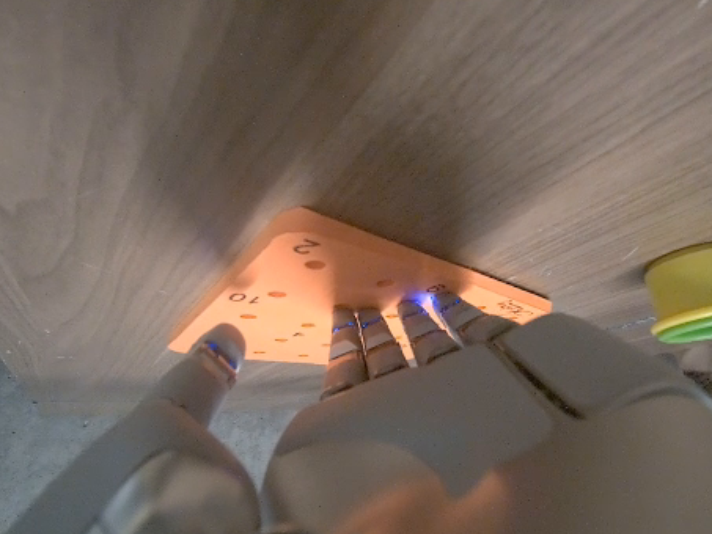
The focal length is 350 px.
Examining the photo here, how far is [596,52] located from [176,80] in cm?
7.3

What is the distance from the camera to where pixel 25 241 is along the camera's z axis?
0.10m

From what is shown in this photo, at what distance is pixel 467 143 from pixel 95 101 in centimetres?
7.1

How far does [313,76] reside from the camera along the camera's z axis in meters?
0.06

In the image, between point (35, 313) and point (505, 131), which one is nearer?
point (505, 131)

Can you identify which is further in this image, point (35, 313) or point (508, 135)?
point (35, 313)

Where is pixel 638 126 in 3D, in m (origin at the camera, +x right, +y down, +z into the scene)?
(0.061, -0.028, 0.072)

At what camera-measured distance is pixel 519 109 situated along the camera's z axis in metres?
0.07

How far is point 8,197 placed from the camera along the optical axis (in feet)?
0.29

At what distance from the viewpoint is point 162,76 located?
0.06 meters

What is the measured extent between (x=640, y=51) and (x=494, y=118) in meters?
0.03

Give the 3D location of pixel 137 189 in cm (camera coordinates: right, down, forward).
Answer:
(-5.1, -1.7, 8.7)

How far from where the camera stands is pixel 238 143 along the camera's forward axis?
7.6 cm

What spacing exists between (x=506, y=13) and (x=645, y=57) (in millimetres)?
28

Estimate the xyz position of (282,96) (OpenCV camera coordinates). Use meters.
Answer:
(-0.013, -0.029, 0.067)

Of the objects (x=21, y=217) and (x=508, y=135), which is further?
(x=21, y=217)

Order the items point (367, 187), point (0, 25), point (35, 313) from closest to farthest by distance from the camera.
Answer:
point (0, 25)
point (367, 187)
point (35, 313)

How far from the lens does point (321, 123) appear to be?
0.234ft

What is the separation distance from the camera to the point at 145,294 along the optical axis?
0.432 ft

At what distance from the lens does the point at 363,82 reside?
0.211 ft

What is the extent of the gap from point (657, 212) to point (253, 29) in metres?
0.11

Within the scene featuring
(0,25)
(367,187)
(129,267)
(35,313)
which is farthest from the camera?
(35,313)
